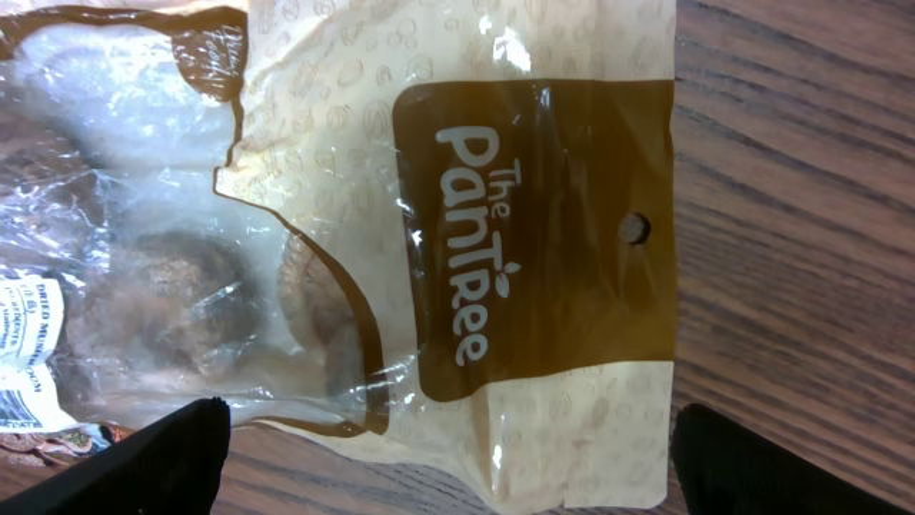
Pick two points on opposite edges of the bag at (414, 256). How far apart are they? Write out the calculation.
Real size ≈ 15.3 cm
Edge pixels: (83, 256), (674, 256)
Size in pixels = 674 − 83 = 591 px
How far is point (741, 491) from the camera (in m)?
0.07
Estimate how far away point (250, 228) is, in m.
0.11
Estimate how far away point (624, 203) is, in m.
0.11
